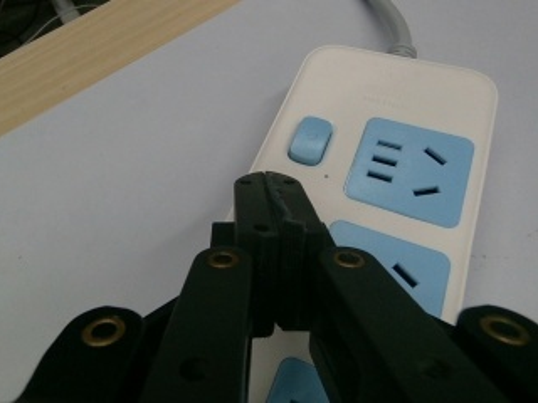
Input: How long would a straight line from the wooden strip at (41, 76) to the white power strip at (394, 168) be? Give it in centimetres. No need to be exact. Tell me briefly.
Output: Roughly 23 cm.
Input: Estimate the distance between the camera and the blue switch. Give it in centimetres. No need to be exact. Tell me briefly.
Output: Somewhere near 13 cm.
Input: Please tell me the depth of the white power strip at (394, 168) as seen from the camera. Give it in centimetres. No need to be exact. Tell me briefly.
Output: Close to 12 cm.
